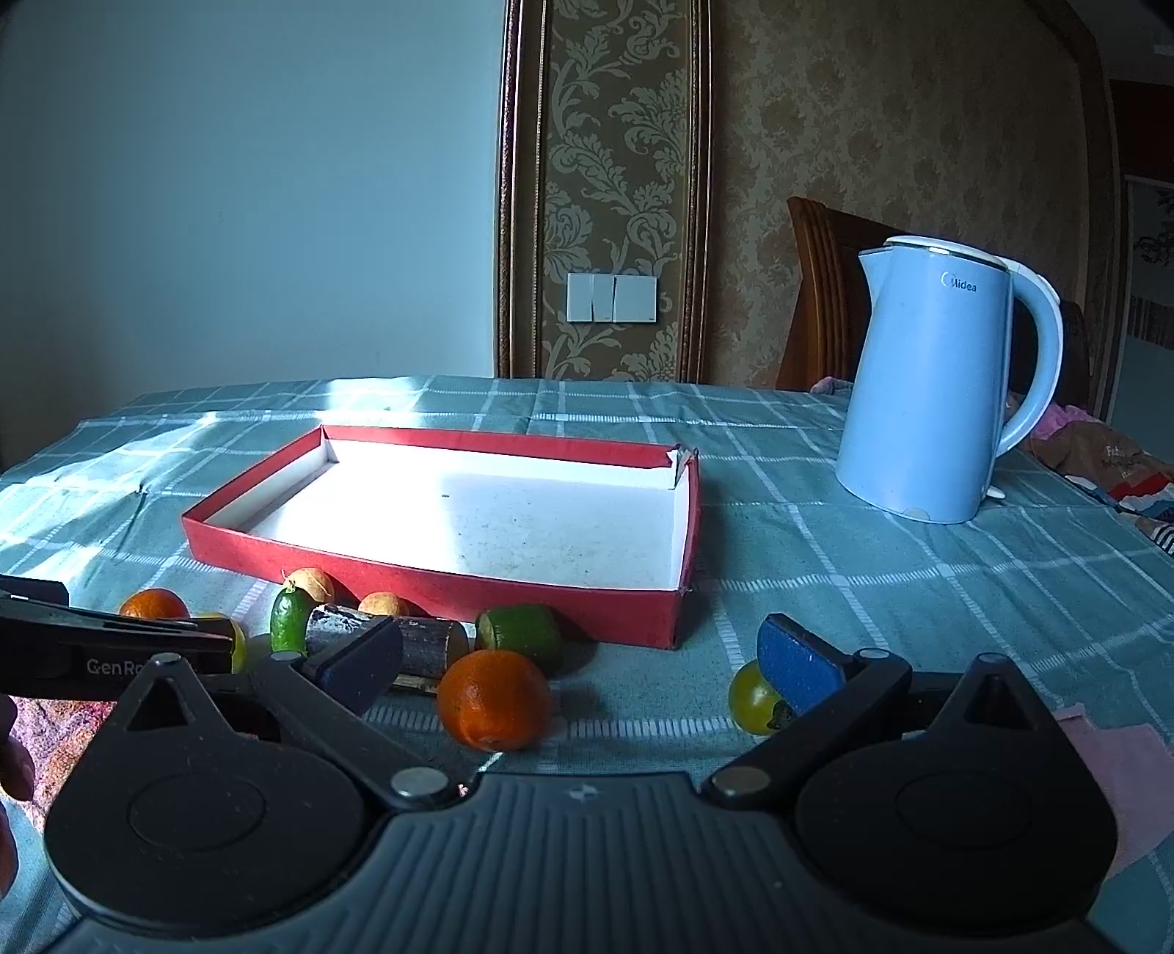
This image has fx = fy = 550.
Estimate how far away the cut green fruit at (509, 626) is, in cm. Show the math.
Physical span ≈ 3.9 cm
Endpoints: (480, 615), (562, 647)
Span in pixels = sqrt((562 - 480)^2 + (647 - 615)^2) = 88 px
Distance = focal length * physical span / span in pixels = 550 * 3.9 / 88 = 24.4 cm
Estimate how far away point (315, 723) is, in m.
0.066
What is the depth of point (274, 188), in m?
0.771
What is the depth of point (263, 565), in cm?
28.5
